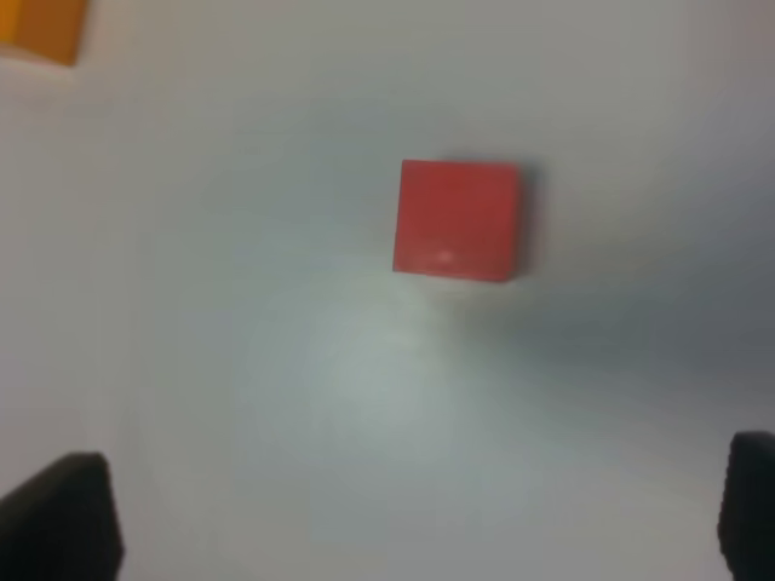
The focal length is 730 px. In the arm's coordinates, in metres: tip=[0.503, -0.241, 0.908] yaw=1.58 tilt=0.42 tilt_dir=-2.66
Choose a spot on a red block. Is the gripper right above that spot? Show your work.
Red block: pixel (458, 208)
Where the gripper would land: (482, 365)
Offset right in the picture ~ -0.005 m
Offset up in the picture ~ 0.058 m
Picture right, in the arm's axes = (cos(yaw), sin(yaw)) = (cos(1.58), sin(1.58)) = (-0.009, 1.000)
Picture up, in the arm's axes = (-sin(yaw), cos(yaw)) = (-1.000, -0.009)
Move = offset right * picture right + offset up * picture up = -0.005 * (-0.009, 1.000) + 0.058 * (-1.000, -0.009) = (-0.058, -0.006) m
Target = tip + move = (0.503, -0.241) + (-0.058, -0.006) = (0.445, -0.247) m
Distance to move = sqrt((-0.058)**2 + (-0.006)**2) = 0.058 m
Lined up (within 0.02 m)? 0.058 >= 0.02, so no
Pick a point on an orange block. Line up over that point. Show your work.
Orange block: pixel (44, 29)
Where the gripper would land: (482, 365)
Offset right in the picture ~ -0.179 m
Offset up in the picture ~ 0.139 m
Picture right, in the arm's axes = (cos(yaw), sin(yaw)) = (cos(1.58), sin(1.58)) = (-0.009, 1.000)
Picture up, in the arm's axes = (-sin(yaw), cos(yaw)) = (-1.000, -0.009)
Move = offset right * picture right + offset up * picture up = -0.179 * (-0.009, 1.000) + 0.139 * (-1.000, -0.009) = (-0.137, -0.180) m
Target = tip + move = (0.503, -0.241) + (-0.137, -0.180) = (0.366, -0.421) m
Distance to move = sqrt((-0.137)**2 + (-0.180)**2) = 0.226 m
Lined up before moving (within 0.02 m)? 0.226 >= 0.02, so no
